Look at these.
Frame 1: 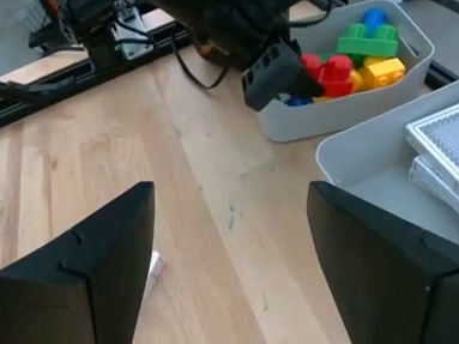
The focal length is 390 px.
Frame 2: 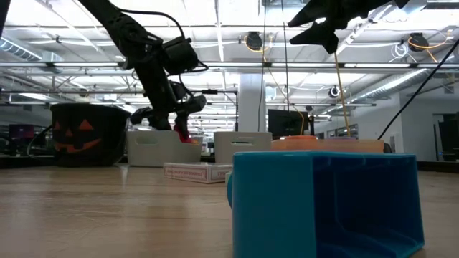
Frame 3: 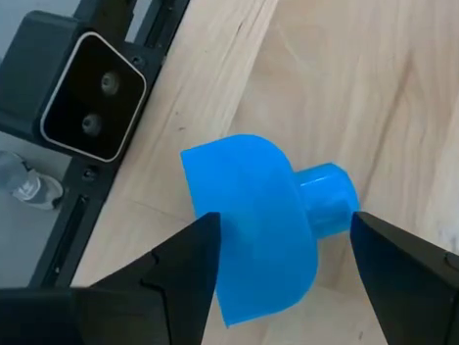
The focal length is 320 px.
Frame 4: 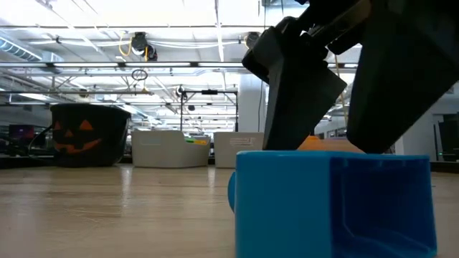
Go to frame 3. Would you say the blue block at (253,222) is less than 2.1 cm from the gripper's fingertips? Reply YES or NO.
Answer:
YES
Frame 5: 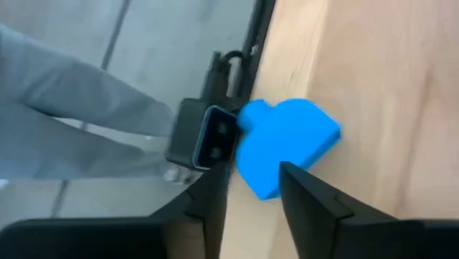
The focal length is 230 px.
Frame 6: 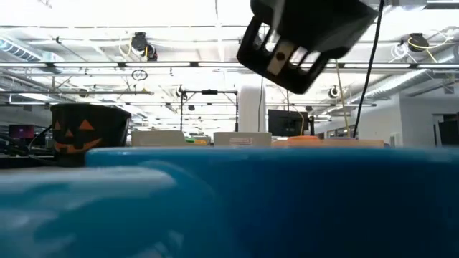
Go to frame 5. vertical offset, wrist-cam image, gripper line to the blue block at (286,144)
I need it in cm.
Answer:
up: 0.2
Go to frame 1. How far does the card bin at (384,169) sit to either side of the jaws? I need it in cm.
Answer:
right: 18.3
